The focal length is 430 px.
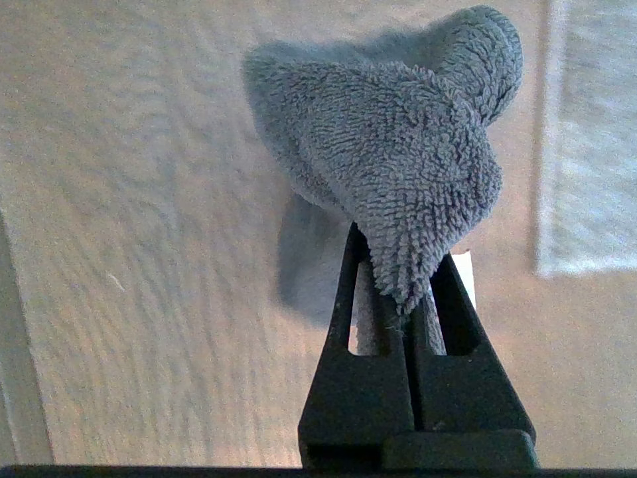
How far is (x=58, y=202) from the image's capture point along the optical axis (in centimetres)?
31.9

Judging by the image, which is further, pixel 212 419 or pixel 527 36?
pixel 212 419

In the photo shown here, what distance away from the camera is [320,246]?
0.337 m

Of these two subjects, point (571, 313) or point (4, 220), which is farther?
point (571, 313)

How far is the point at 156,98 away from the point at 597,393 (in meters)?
0.457

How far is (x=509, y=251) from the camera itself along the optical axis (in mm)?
351

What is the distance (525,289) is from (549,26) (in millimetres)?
208

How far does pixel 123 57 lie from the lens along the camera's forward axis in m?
0.302

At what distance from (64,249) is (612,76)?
1.415 ft

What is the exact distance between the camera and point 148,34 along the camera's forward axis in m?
0.300

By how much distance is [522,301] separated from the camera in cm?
36.2

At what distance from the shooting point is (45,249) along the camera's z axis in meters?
0.325

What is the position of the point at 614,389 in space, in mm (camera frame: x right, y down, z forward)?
(284, 145, 388)

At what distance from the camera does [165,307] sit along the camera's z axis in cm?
33.9

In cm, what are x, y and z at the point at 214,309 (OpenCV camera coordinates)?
(-8.0, 5.5, 34.2)

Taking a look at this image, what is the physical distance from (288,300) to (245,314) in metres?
0.035

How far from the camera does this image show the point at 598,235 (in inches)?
13.65

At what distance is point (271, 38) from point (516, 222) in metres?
0.236

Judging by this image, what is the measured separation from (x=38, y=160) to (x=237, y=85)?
0.478 feet

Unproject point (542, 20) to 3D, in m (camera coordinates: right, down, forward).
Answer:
(0.166, -0.163, 0.308)
